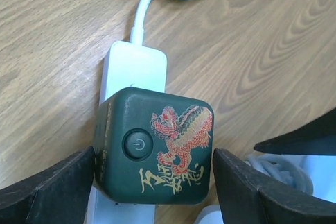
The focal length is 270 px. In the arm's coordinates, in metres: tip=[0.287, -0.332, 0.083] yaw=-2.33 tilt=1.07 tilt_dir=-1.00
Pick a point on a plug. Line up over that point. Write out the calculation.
Plug: pixel (156, 148)
Where the gripper would land: (154, 152)
Error right in the image ≈ -0.006 m
Error up in the image ≈ 0.002 m
Image right, in the arm's axes = (cos(yaw), sin(yaw)) = (cos(-2.33), sin(-2.33)) = (-0.688, -0.725)
Image up, in the arm's axes = (-sin(yaw), cos(yaw)) = (0.725, -0.688)
Move = error right × image right + error up × image up = -0.006 × (-0.688, -0.725) + 0.002 × (0.725, -0.688) = (0.006, 0.003) m
Target = tip + move = (0.287, -0.332) + (0.006, 0.003) = (0.293, -0.329) m
Length of the move = √(0.006² + 0.003²) = 0.007 m
Lined up before moving (within 0.02 m)? 0.007 < 0.02, so yes
